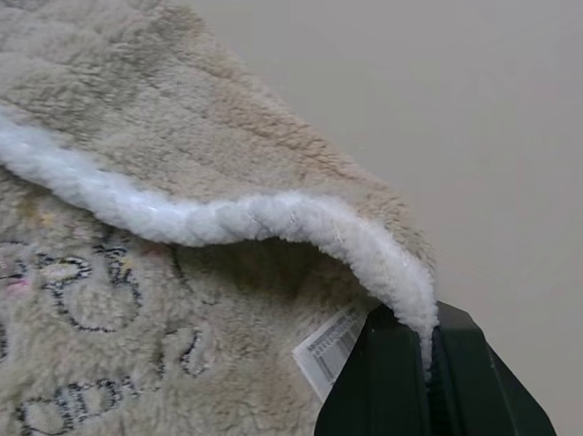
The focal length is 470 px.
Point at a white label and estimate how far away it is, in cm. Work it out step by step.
Position in the image: (322, 355)
Endpoints: (307, 379), (346, 308)
Apparent size = sqrt((346 - 307)**2 + (379 - 308)**2) = 81 px
True size ~ 1.7 cm
Depth = focal length * true size / apparent size = 470 * 1.7 / 81 = 9.9 cm
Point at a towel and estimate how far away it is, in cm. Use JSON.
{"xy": [181, 231], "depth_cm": 8.8}
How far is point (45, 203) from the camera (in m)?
0.089
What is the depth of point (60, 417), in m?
0.085
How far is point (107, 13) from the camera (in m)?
0.102
